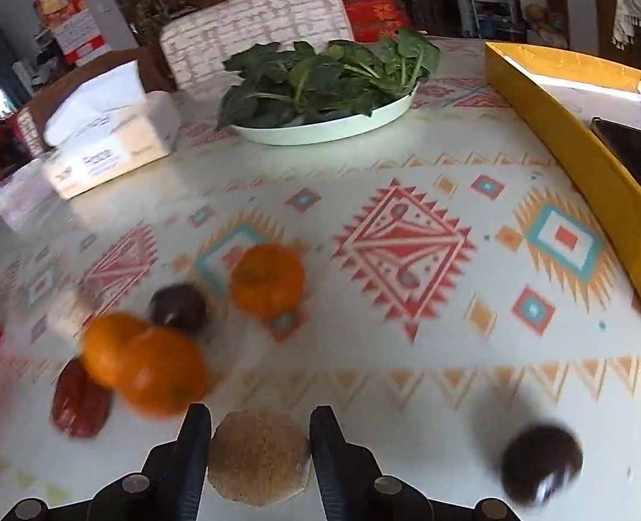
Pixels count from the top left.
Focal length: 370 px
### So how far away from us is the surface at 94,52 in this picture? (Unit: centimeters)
186.7 cm

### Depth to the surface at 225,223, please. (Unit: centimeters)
22.2 cm

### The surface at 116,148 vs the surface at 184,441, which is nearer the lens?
the surface at 184,441

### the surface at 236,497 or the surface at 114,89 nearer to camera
the surface at 236,497

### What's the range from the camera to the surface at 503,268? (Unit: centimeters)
15.6 cm

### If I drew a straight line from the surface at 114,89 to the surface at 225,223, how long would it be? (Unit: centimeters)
22.2 cm

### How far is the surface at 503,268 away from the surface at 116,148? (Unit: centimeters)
33.6 cm

